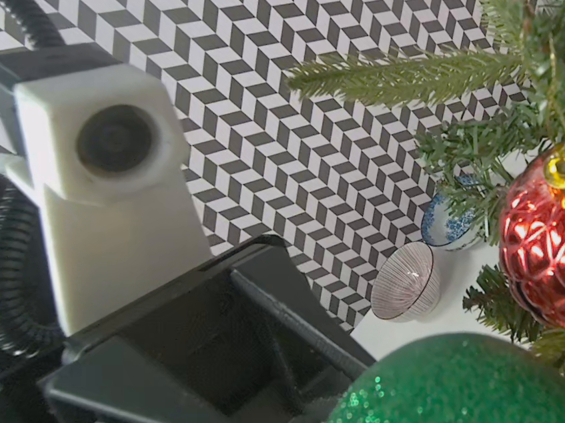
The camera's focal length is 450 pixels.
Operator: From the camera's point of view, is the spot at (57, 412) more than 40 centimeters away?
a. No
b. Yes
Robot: a. No
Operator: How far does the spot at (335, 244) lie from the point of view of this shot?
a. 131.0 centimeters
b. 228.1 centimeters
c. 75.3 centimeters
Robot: c. 75.3 centimeters
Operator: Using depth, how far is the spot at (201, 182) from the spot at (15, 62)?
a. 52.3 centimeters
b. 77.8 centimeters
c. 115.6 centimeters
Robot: a. 52.3 centimeters
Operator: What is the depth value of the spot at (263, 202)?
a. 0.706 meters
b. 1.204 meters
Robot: a. 0.706 meters
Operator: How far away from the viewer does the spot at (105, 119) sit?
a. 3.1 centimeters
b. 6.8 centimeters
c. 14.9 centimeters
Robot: c. 14.9 centimeters
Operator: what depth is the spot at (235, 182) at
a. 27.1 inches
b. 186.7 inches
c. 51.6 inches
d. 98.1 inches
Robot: a. 27.1 inches
